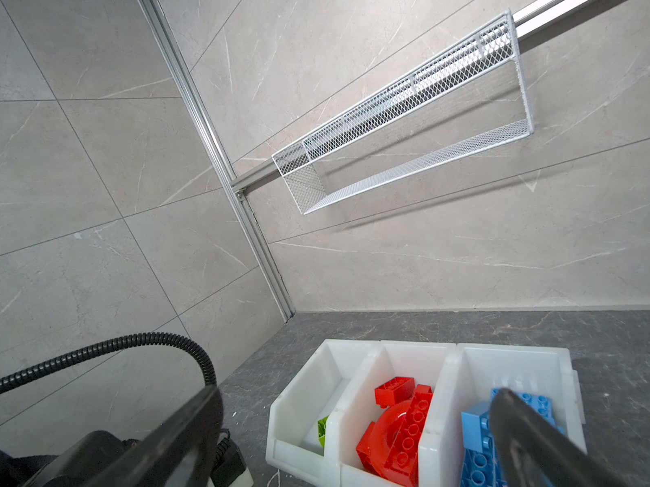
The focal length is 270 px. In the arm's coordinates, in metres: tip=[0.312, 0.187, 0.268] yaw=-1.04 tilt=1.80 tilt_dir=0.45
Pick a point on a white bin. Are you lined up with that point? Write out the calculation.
White bin: pixel (332, 386)
Going straight down, the gripper lands: below the picture
Offset right in the picture ≈ -0.128 m
Offset up in the picture ≈ 0.341 m
Picture right, in the arm's axes = (cos(yaw), sin(yaw)) = (cos(-1.04), sin(-1.04)) = (0.506, -0.862)
Picture up, in the arm's axes = (-sin(yaw), cos(yaw)) = (0.862, 0.506)
Move = offset right · picture right + offset up · picture up = -0.128 · (0.506, -0.862) + 0.341 · (0.862, 0.506) = (0.229, 0.283) m
New position = tip + move = (0.312, 0.187) + (0.229, 0.283) = (0.541, 0.470) m
Length of the move = √(0.229² + 0.283²) = 0.364 m
Lined up (within 0.02 m)? 0.364 ≥ 0.02, so no
